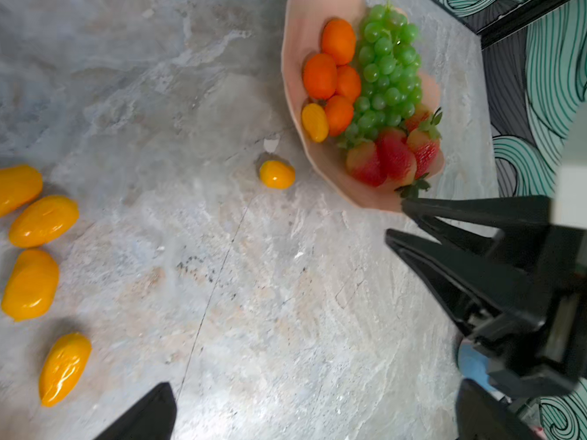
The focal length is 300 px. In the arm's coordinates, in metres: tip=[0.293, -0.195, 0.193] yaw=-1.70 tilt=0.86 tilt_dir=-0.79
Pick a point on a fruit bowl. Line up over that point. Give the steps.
Fruit bowl: pixel (336, 0)
Going straight down, the gripper lands at: (180, 327)
Offset right in the picture ~ 0.121 m
Offset up in the picture ~ 0.314 m
Picture right, in the arm's axes = (cos(yaw), sin(yaw)) = (cos(-1.70), sin(-1.70)) = (-0.129, -0.992)
Picture up, in the arm's axes = (-sin(yaw), cos(yaw)) = (0.992, -0.129)
Move = offset right * picture right + offset up * picture up = 0.121 * (-0.129, -0.992) + 0.314 * (0.992, -0.129) = (0.296, -0.161) m
New position = tip + move = (0.293, -0.195) + (0.296, -0.161) = (0.589, -0.356) m
Distance to move = sqrt(0.296**2 + (-0.161)**2) = 0.337 m
Lined up before the move (within 0.02 m)? 0.337 >= 0.02, so no
